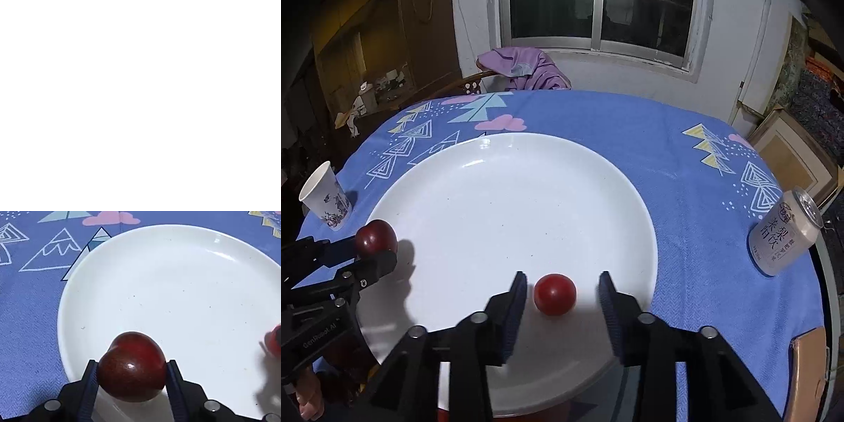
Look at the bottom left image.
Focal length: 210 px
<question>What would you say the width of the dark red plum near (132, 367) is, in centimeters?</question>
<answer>3.7 cm</answer>
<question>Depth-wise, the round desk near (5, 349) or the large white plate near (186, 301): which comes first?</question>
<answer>The round desk</answer>
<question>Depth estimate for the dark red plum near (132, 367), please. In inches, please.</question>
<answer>4.1 in</answer>
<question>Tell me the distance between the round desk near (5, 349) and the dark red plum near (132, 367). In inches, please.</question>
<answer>5.1 in</answer>
